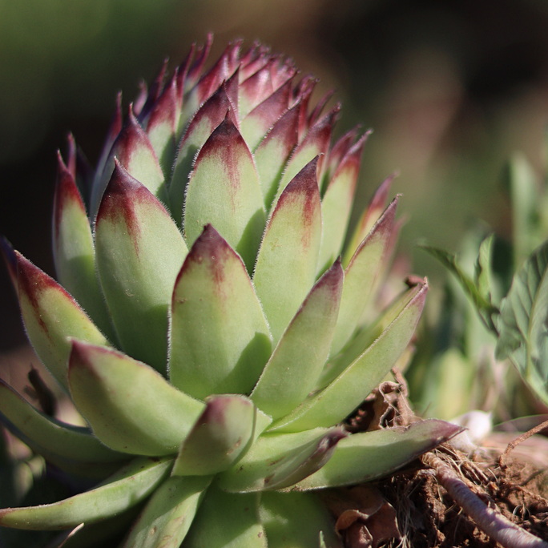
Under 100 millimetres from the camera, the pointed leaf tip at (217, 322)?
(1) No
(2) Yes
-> (1)
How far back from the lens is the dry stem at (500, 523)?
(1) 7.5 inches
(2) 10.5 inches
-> (1)
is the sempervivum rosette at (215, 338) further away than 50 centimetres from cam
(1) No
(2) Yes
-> (1)
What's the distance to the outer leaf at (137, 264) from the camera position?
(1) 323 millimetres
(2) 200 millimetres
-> (2)
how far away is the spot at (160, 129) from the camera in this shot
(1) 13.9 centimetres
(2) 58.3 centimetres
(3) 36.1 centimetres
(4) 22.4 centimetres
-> (4)
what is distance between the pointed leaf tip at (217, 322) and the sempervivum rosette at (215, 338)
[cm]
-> 0.3 centimetres
